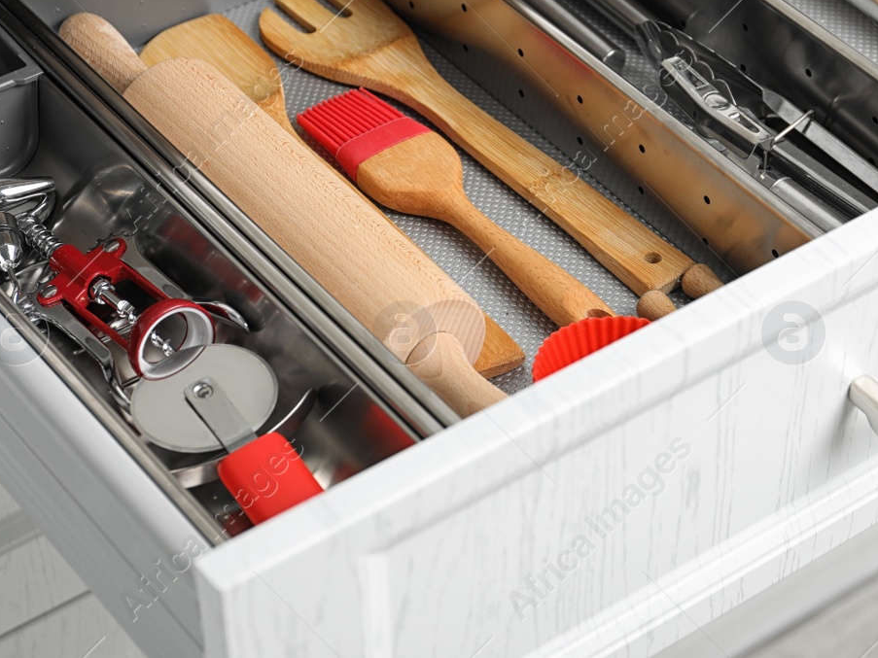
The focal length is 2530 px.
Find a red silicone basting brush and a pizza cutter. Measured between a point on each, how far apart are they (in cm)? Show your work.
Red silicone basting brush: at (436, 191), depth ≈ 126.5 cm
Pizza cutter: at (228, 427), depth ≈ 114.9 cm
Gap in the image plane ≈ 13.5 cm
Depth gap = 126.5 − 114.9 = 11.6 cm
Straight-line distance = √(gap in the image plane² + depth gap²) = √(13.5² + 11.6²) = 17.8 cm
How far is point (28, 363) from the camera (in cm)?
106.5
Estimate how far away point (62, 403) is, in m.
1.051
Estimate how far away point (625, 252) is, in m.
1.254
